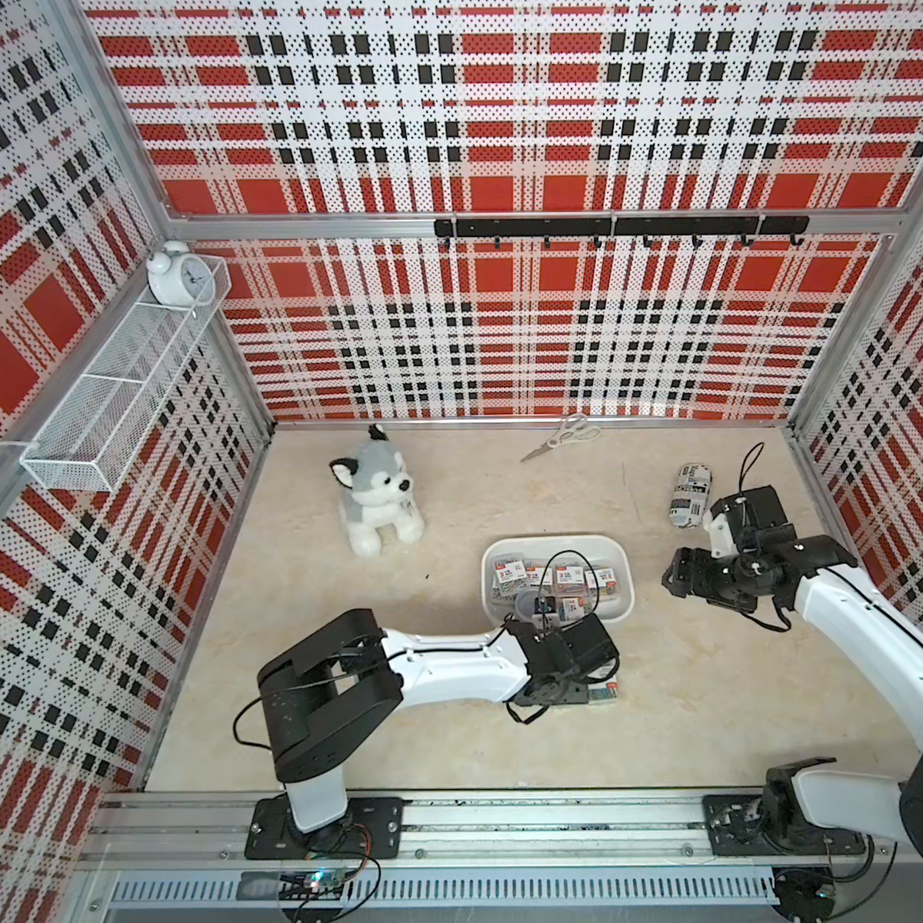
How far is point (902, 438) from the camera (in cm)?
96.0
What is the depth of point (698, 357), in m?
1.18
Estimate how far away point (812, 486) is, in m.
1.15
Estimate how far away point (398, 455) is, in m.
0.93
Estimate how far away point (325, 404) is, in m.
1.25
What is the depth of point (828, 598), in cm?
54.2
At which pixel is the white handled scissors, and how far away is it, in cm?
(574, 427), 122.6 cm
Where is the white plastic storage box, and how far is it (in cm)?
(587, 576), 96.9 cm
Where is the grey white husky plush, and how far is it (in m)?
(376, 499), 0.917 m
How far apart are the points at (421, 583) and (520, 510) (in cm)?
23.4
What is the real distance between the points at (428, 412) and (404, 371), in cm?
12.7
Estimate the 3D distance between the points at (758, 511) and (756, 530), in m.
0.02
